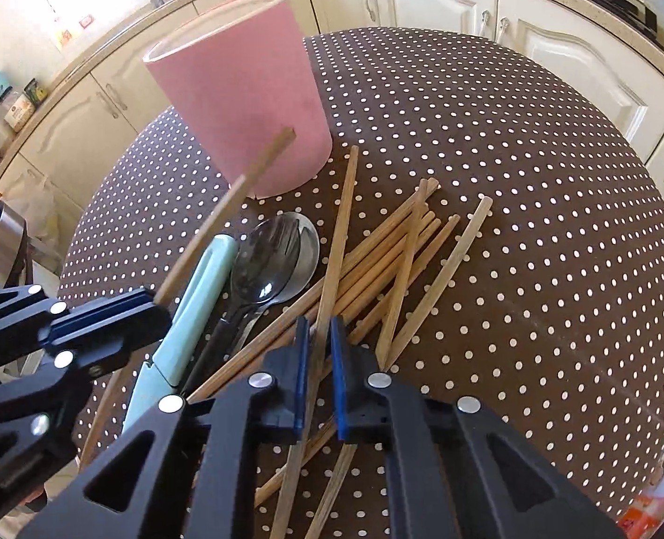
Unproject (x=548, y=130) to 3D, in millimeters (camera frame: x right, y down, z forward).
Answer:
(175, -107, 163)

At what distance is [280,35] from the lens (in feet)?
0.353

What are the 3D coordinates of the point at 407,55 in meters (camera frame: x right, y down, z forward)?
(0.080, -0.213, 0.226)

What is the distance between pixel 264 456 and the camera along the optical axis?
4.84 inches

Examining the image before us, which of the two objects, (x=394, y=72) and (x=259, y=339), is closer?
(x=259, y=339)

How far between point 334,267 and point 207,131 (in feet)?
0.358

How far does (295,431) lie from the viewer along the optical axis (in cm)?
6.9

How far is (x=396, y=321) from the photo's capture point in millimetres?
137

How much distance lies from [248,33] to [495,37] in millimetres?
624

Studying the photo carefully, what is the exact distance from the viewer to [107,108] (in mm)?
685

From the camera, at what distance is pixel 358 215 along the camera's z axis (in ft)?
0.543

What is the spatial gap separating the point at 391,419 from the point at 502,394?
0.085m

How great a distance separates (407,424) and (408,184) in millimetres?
140

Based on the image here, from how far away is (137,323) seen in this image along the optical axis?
94mm

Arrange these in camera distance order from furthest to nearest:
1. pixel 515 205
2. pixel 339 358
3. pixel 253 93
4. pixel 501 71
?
pixel 501 71
pixel 515 205
pixel 253 93
pixel 339 358

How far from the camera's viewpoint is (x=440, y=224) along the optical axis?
153 mm

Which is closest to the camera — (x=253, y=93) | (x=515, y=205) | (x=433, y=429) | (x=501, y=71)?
(x=433, y=429)

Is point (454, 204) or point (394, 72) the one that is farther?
point (394, 72)

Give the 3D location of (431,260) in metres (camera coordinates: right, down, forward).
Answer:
(0.053, -0.005, 0.148)

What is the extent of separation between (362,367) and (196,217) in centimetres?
16.2

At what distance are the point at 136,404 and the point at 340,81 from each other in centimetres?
30.3

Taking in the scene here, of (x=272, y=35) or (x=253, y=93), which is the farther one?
(x=253, y=93)

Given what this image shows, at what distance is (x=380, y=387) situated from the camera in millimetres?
79
